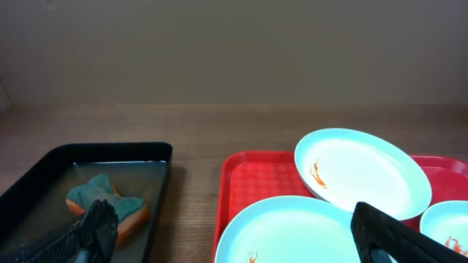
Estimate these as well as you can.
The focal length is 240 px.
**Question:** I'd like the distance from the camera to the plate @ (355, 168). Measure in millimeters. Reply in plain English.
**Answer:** The camera is 380 millimeters from the plate @ (355, 168).

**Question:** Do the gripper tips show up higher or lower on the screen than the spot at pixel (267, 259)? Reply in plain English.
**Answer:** In the picture, the gripper tips appear higher than the spot at pixel (267, 259).

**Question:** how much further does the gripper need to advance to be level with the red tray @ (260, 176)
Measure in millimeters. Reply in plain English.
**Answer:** It's 230 millimeters.

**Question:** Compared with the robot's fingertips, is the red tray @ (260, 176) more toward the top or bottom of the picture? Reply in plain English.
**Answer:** The red tray @ (260, 176) is closer to the top edge than the robot's fingertips.

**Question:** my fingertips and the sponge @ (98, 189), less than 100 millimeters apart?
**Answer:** nope

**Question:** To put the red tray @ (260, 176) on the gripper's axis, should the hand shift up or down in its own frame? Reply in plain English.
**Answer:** For pointing at the red tray @ (260, 176), the required vertical shift in the gripper frame is down.

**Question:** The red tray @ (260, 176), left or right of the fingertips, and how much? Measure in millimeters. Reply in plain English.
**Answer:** 41 millimeters right, roughly.

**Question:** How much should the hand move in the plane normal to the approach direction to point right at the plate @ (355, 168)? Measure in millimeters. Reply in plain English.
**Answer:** The sideways and vertical offset from the gripper's axis to the plate @ (355, 168) is 195 millimeters right and 148 millimeters down.

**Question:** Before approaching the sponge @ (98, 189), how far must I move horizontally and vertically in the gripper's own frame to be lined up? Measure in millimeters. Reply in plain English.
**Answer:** To center the sponge @ (98, 189) on the tool axis, the gripper moves 171 millimeters left and 124 millimeters down.

